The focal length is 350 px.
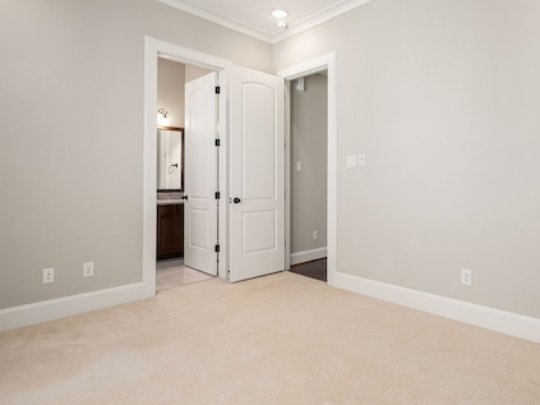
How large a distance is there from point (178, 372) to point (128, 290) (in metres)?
1.50

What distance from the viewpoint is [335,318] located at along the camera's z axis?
9.13ft

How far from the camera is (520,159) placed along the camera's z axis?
7.38ft

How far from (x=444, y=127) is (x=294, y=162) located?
221 cm

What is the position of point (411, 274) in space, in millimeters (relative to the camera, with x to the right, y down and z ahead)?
(1261, 630, 2946)

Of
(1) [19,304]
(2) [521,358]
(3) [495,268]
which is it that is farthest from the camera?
(1) [19,304]

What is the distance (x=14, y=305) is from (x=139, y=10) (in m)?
2.71

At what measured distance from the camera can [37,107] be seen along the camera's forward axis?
9.54ft

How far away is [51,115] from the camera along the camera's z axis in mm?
2965

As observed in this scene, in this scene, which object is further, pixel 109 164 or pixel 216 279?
pixel 216 279

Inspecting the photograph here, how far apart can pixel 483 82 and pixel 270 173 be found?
2431 mm

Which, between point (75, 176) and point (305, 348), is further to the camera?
point (75, 176)

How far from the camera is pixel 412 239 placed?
2931 millimetres

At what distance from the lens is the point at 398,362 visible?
206 centimetres

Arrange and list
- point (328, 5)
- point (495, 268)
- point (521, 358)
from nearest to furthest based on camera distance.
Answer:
point (521, 358)
point (495, 268)
point (328, 5)

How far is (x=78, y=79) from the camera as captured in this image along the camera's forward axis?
3.08 m

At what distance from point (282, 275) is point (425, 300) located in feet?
5.75

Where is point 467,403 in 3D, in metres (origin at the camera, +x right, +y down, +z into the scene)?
(0.98, 0.99, 1.63)

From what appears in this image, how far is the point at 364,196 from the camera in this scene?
333 cm

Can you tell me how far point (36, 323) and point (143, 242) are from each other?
3.21ft

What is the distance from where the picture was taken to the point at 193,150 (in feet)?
14.7

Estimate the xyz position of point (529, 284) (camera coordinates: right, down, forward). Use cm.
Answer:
(182, 57, 224)

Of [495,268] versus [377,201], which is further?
[377,201]
